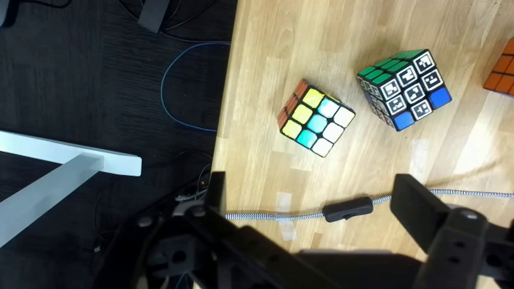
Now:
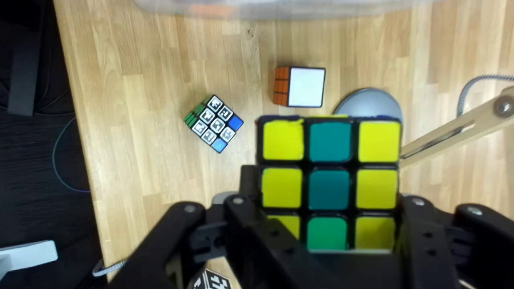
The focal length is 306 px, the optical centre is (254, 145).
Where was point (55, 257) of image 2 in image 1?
[138, 174]
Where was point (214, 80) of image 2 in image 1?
[417, 33]
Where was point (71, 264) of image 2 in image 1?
[150, 185]
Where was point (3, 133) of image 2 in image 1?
[127, 43]
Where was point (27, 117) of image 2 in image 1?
[152, 33]
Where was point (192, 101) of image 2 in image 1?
[377, 52]
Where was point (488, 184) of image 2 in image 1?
out of view
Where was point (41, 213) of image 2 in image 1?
[138, 129]
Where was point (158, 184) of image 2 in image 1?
[293, 145]
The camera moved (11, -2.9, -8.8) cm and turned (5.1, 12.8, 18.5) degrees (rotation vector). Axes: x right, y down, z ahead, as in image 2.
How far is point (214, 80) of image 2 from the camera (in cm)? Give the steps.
Match in image 1: (417, 33)
Lens distortion: small
Corrected for the turn = (417, 33) rotated by (-5.1, -12.8, -18.5) degrees = (301, 39)
Shift in x = 301 − 214 = 87 px
Pixels from centre = 301 − 254 = 47 px
Depth = (focal length × move right − pixels from centre × move ahead) / shift = (306 × 11 − 47 × (-8.8)) / 87 = (3366 − (-413.6)) / 87 = 3779.6 / 87 = 43.4 cm
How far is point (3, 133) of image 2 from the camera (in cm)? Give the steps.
Match in image 1: (127, 43)
Lens distortion: small
Corrected for the turn = (127, 43) rotated by (-5.1, -12.8, -18.5) degrees = (16, 122)
Shift in x = 16 − 3 = 13 px
Pixels from centre = 16 − 254 = -238 px
Depth = (focal length × move right − pixels from centre × move ahead) / shift = (306 × 11 − (-238) × (-8.8)) / 13 = (3366 − 2094.4) / 13 = 1271.6 / 13 = 97.8 cm
